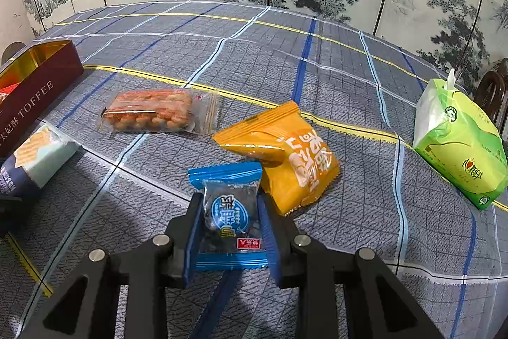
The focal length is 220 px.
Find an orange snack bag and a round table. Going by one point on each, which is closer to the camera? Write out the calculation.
Orange snack bag: at (286, 156), depth ≈ 11.3 cm
Round table: at (304, 50), depth ≈ 26.7 cm
Comparison: 11.3 < 26.7
Closer to the camera: orange snack bag
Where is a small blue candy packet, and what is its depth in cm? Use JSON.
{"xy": [229, 215], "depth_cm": 10.1}
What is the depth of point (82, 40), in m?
0.34
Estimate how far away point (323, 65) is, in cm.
24.1
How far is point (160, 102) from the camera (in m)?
0.16
